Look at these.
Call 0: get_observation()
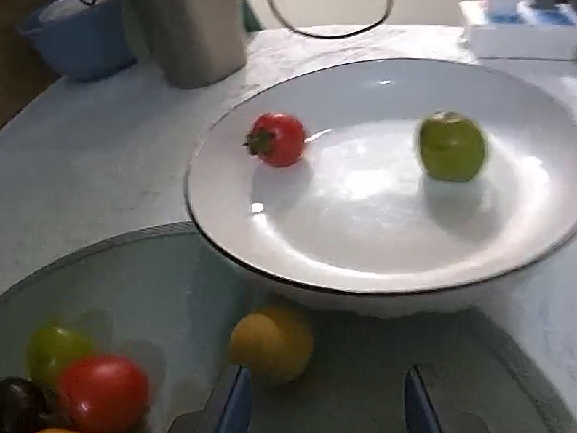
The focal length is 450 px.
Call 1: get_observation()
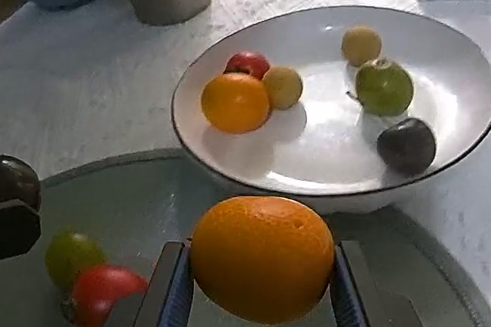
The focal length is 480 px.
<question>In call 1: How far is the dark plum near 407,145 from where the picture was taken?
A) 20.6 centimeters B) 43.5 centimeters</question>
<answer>A</answer>
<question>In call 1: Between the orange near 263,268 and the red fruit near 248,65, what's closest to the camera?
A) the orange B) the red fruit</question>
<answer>A</answer>
